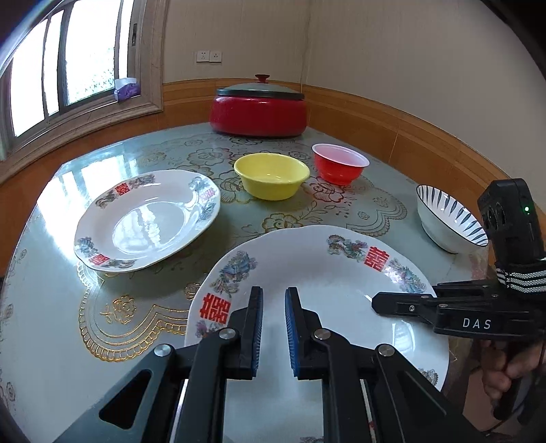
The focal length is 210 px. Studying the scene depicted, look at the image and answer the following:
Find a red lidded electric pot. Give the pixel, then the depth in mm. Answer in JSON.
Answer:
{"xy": [258, 109], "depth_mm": 498}

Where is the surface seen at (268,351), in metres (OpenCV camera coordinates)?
(-0.002, 0.087, 0.146)

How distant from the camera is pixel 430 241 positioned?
292 millimetres

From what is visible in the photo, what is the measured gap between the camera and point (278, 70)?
3.990 ft

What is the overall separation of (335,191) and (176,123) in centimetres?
122.0

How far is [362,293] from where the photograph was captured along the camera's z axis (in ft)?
0.575

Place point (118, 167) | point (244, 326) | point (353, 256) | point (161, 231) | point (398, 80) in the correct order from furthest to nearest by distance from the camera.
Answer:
point (398, 80) > point (118, 167) > point (161, 231) > point (353, 256) > point (244, 326)

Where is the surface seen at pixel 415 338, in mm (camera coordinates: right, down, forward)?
(119, 83, 130)

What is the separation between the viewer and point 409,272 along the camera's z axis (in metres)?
0.156

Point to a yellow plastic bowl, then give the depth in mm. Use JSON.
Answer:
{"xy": [272, 176], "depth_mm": 362}

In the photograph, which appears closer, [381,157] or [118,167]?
[118,167]

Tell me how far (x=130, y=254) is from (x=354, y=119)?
1497 mm

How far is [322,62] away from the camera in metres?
1.146

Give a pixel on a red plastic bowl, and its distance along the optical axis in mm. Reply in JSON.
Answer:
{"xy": [340, 167], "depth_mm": 344}

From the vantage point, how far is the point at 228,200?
0.311 m

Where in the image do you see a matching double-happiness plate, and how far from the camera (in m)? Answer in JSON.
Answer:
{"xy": [147, 220], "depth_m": 0.247}

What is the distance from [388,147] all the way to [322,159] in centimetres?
106.1

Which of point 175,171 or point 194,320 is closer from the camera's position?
point 194,320

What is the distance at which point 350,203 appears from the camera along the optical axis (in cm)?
34.3

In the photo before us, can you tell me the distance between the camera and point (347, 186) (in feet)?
1.283

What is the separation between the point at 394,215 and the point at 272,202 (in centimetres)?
22.6
